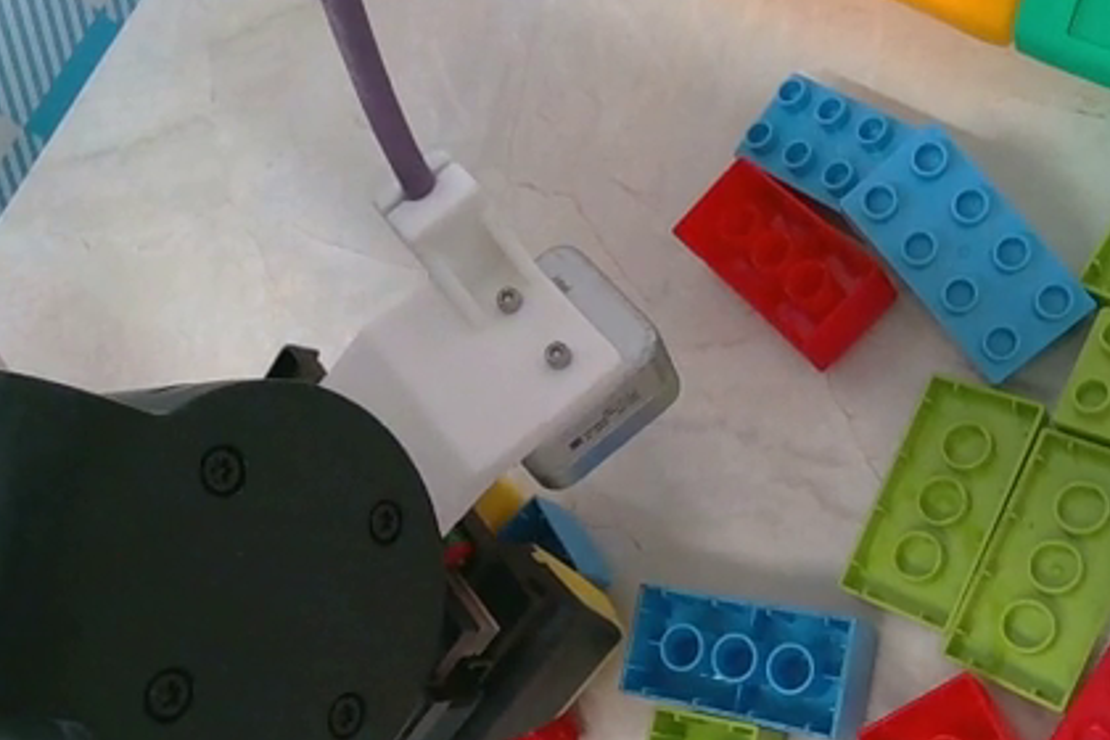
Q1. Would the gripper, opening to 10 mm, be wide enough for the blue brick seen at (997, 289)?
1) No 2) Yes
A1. 1

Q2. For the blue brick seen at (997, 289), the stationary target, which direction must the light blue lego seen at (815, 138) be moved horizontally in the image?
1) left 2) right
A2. 2

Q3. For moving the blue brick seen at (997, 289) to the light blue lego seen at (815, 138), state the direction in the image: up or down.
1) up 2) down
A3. 1

